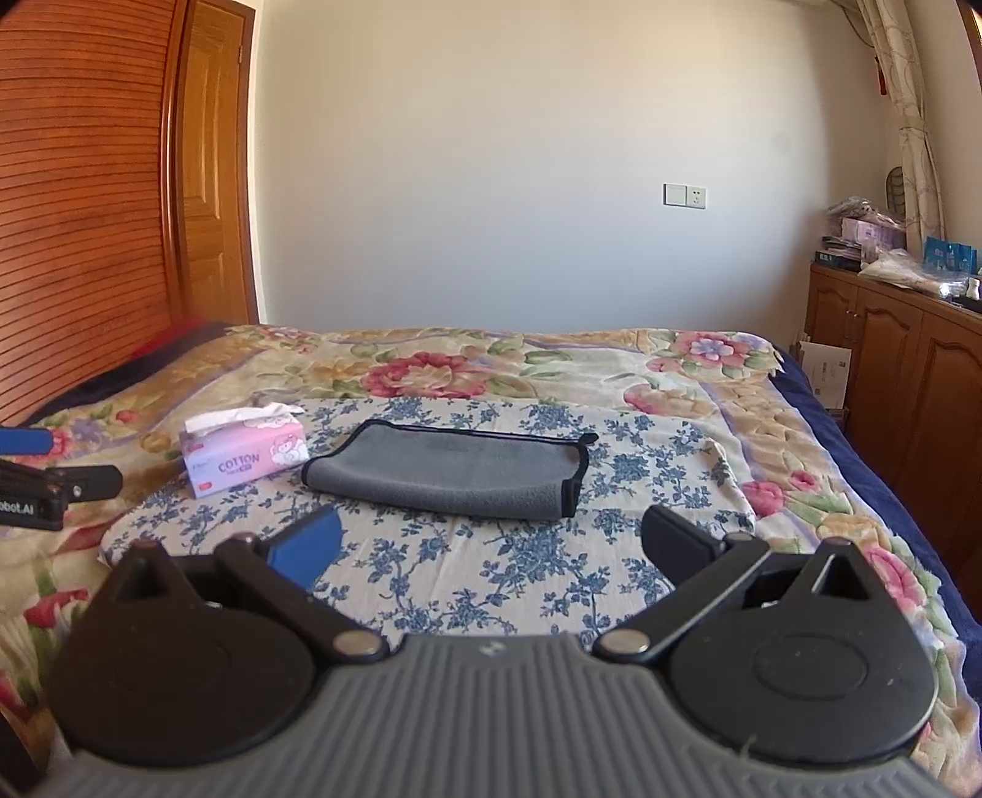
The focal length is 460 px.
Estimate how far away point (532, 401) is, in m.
0.723
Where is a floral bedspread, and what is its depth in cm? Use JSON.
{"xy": [707, 386], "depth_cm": 81.0}
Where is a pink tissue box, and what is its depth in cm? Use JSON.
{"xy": [240, 453], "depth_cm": 46.2}
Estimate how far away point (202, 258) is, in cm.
157.0
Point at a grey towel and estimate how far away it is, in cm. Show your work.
Position in the image: (455, 472)
Opposite edges: (311, 460), (581, 478)
Size in pixels = sqrt((581 - 311)^2 + (478 - 460)^2) = 271 px
True size ≈ 29.8 cm
Depth = focal length * true size / size in pixels = 460 * 29.8 / 271 = 50.6 cm
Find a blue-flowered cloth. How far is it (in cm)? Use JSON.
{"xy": [414, 572], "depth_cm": 35.8}
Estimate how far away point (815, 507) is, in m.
0.446
